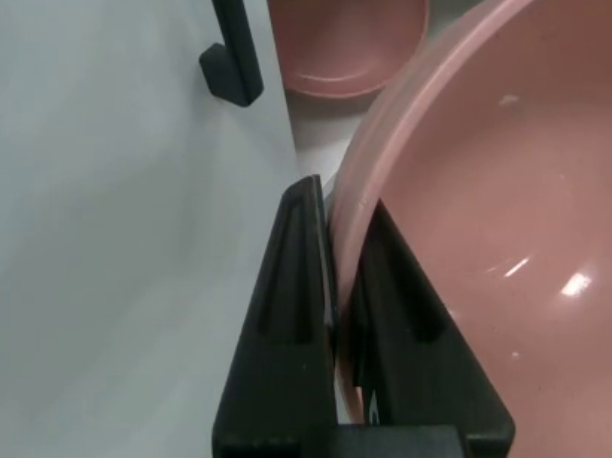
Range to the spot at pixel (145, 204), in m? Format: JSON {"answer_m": 0.221}
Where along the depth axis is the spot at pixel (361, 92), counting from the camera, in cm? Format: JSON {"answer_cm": 45.5}
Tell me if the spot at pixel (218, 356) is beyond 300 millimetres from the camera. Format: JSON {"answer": true}
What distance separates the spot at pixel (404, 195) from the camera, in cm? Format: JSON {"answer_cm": 14.2}
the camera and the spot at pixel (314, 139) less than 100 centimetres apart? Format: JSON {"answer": true}
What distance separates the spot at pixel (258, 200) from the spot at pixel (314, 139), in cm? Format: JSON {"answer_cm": 14.9}
